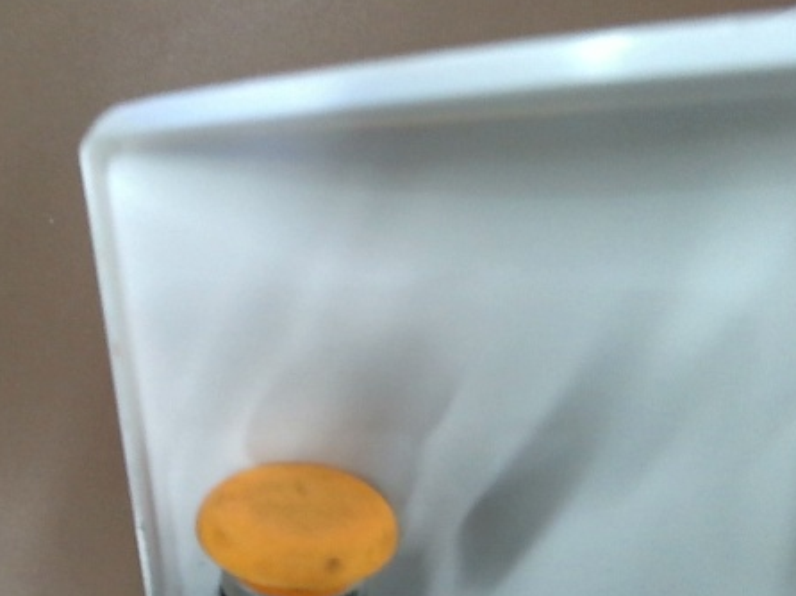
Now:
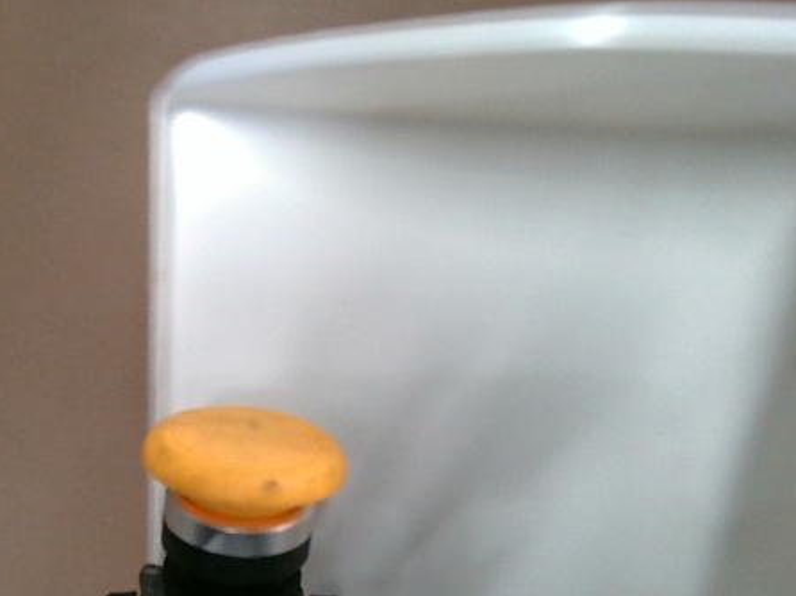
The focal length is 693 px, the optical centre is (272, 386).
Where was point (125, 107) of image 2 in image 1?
[97, 88]
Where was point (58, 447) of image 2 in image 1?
[77, 461]
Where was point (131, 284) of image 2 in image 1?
hidden
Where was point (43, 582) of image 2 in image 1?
out of view
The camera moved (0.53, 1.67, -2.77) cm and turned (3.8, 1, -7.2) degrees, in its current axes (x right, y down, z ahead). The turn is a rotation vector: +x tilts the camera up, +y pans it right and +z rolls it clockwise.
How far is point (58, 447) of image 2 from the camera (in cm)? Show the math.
In image 1: (77, 461)
Lens distortion: small
With the camera's turn undone = (77, 461) rotated by (-3.8, -1, 7.2) degrees = (51, 482)
Disparity in y = 482 − 447 = 35 px
Pixels from centre = 482 − 386 = 96 px
Depth = (focal length × move down − pixels from centre × move ahead) ÷ disparity = (693 × 1.67 − 96 × (-2.77)) ÷ 35 = (1157.31 − (-265.92)) ÷ 35 = 1423.23 ÷ 35 = 40.7 cm
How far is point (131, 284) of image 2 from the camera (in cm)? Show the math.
In image 1: hidden, so can't triangulate
Estimated depth ≈ 38.4 cm
